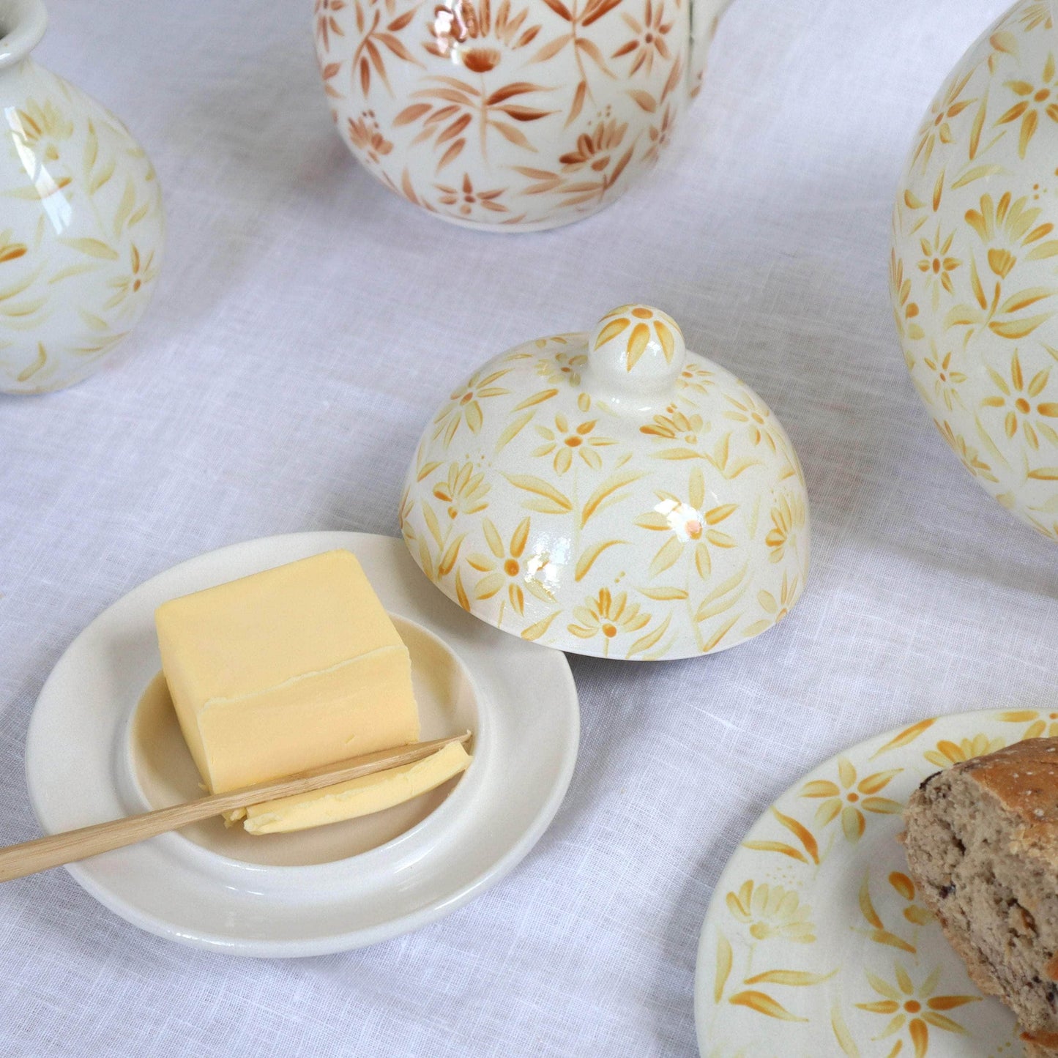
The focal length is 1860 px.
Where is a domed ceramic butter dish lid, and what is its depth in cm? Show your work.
Location: (610, 495)
Opposite edges: (416, 460), (806, 534)
Span in pixels = √((806 − 416)² + (534 − 460)²) = 397 px
Actual span ≈ 11.2 cm
Depth = focal length × actual span ÷ span in pixels = 1860 × 11.2 ÷ 397 = 52.5 cm
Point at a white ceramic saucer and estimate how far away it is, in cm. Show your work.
Location: (313, 862)
Opposite edges: (30, 786), (575, 756)
Span in pixels = √((575 − 30)² + (786 − 756)²) = 546 px
Actual span ≈ 14.7 cm
Depth = focal length × actual span ÷ span in pixels = 1860 × 14.7 ÷ 546 = 50.1 cm
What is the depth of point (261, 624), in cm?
50.1
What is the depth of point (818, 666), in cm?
56.0
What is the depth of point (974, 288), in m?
0.502
